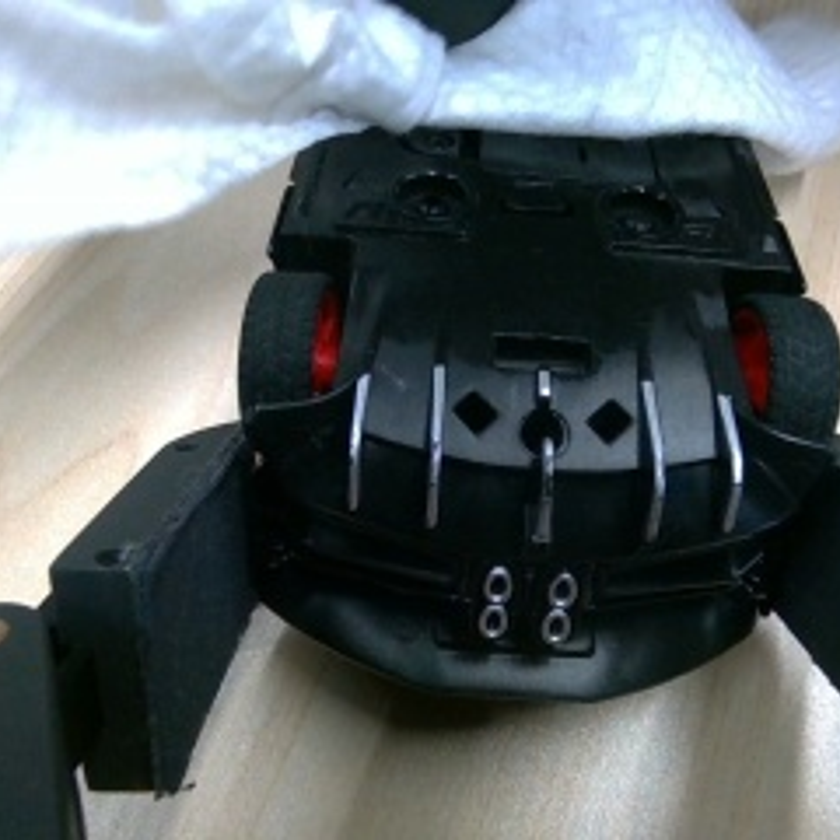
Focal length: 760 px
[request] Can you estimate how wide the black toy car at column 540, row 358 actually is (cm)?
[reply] Best guess: 5.9 centimetres.
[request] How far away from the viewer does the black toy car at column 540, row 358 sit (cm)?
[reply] Close to 7.7 centimetres.
